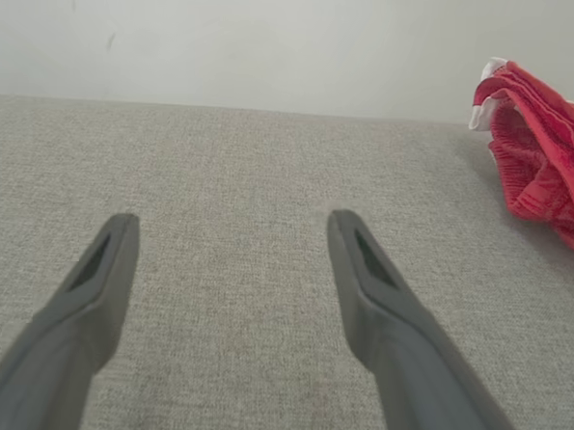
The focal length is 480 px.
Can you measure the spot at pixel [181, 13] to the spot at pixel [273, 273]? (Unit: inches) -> ~14.3 inches.
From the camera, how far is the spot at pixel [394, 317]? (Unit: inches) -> ~3.2 inches.
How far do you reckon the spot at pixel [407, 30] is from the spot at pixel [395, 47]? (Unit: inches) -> ~0.8 inches.
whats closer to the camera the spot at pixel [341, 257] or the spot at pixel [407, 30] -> The spot at pixel [341, 257].
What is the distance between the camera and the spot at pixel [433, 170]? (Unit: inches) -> ~11.7 inches.
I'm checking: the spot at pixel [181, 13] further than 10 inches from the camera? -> Yes.
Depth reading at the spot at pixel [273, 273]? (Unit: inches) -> ~7.9 inches.
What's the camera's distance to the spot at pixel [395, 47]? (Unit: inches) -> ~19.4 inches.
